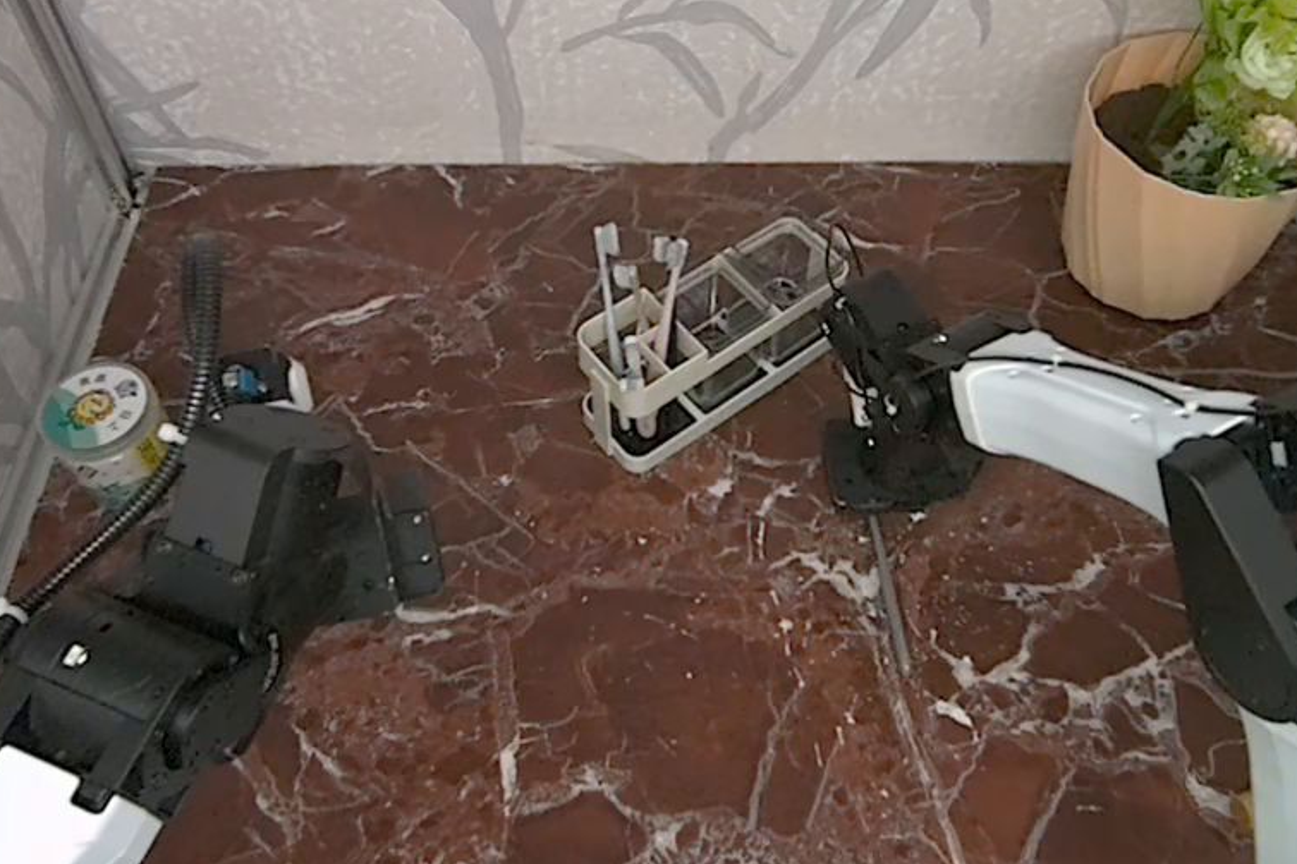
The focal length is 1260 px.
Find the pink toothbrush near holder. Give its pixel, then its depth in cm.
(670, 249), 92.4 cm
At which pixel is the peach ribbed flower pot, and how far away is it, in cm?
(1150, 241), 102.9 cm
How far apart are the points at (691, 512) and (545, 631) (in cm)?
14.7
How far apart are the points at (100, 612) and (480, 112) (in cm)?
78.5
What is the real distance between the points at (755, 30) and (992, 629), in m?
0.558
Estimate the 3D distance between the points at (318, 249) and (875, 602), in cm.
59.9
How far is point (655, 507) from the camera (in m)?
1.001
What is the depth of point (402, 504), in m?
0.671
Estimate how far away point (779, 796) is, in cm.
85.8
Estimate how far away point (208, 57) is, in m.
1.165
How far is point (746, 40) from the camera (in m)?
1.159
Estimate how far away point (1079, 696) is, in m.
0.904
